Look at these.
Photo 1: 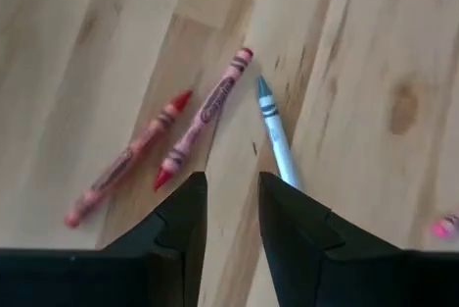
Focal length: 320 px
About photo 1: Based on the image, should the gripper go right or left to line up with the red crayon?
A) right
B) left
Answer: B
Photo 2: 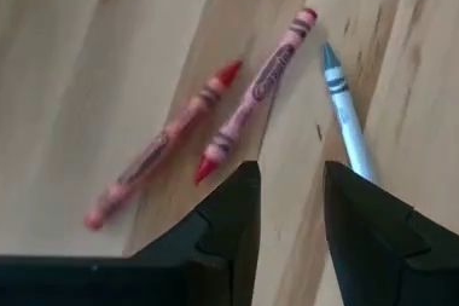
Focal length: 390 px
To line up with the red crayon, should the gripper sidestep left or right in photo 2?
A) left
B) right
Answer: A
